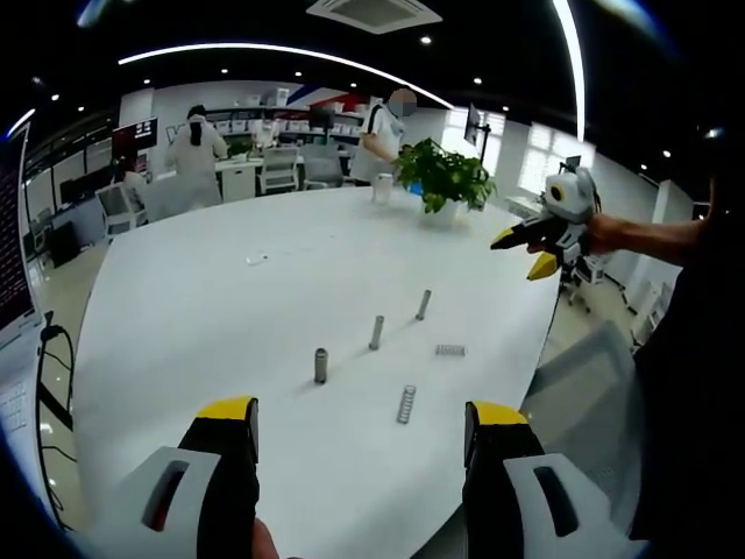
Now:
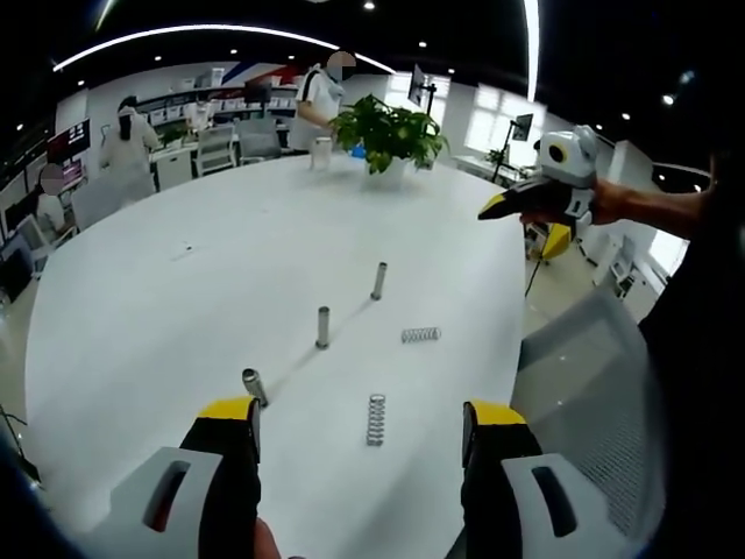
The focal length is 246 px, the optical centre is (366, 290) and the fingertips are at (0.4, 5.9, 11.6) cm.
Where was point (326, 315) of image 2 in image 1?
[381, 323]
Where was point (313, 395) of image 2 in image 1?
[361, 381]
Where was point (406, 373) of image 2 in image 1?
[435, 377]
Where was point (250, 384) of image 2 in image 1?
[321, 360]
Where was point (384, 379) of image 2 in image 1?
[417, 379]
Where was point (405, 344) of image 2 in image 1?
[438, 356]
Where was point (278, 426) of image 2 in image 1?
[330, 399]
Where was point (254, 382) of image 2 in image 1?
[323, 359]
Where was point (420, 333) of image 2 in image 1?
[451, 349]
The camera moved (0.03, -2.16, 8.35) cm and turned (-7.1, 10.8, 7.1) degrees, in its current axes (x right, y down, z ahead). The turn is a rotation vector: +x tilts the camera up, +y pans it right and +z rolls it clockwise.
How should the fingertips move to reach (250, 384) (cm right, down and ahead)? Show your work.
In image 1: (321, 360)
Lens distortion: too large to triangulate
Depth by eye: about 17.5 cm
Right of the camera: about -9.4 cm
Down from the camera: about 7.7 cm
Offset = (right, down, depth) - fingertips = (-9.4, 7.7, 17.5) - (0.4, 5.9, 11.6) = (-9.8, 1.8, 5.9) cm
Between the fingers? no
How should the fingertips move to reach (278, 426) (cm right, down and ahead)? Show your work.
In image 1: (330, 399)
Lens distortion: too large to triangulate
Depth by eye: about 19.4 cm
Right of the camera: about -8.1 cm
Down from the camera: about 12.6 cm
Offset = (right, down, depth) - fingertips = (-8.1, 12.6, 19.4) - (0.4, 5.9, 11.6) = (-8.5, 6.7, 7.8) cm
Between the fingers? no
